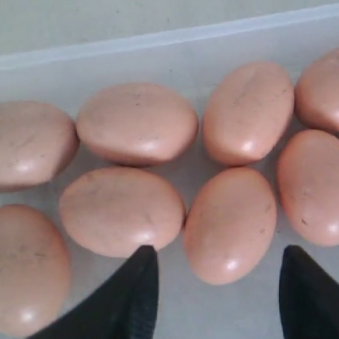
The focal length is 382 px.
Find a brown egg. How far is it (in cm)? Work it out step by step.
Position in the image: (230, 225)
Opposite edges: (210, 284), (249, 169)
Span in the image = sqrt((249 - 210)^2 + (284 - 169)^2) = 121 px
Physical span ≈ 5.5 cm
Depth = focal length * physical span / span in the image = 382 * 5.5 / 121 = 17.4 cm
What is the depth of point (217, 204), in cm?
16.9
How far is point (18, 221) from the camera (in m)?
0.164
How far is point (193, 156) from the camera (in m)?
0.217
